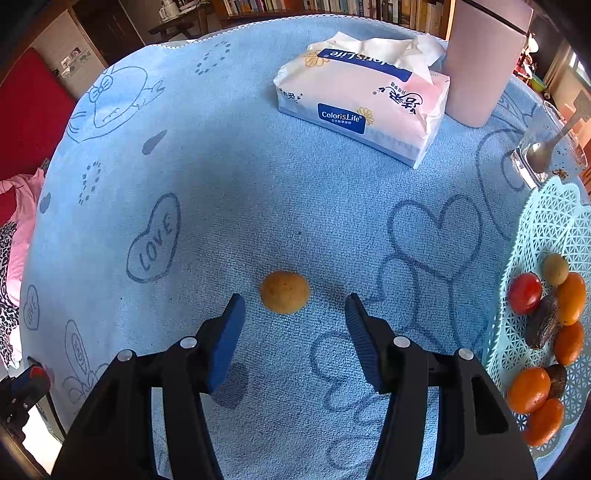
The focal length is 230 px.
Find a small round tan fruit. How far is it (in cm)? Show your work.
Position in the image: (284, 290)
Endpoints: (260, 292), (309, 292)
Size in the image = 309 - 260 = 49 px
Physical size: about 2.7 cm
Depth = focal length * physical size / size in the image = 230 * 2.7 / 49 = 12.7 cm
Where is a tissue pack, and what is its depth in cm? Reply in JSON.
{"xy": [354, 94], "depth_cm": 12.3}
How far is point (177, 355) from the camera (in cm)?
6.6
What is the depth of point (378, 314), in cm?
12.2
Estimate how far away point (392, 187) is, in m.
0.140
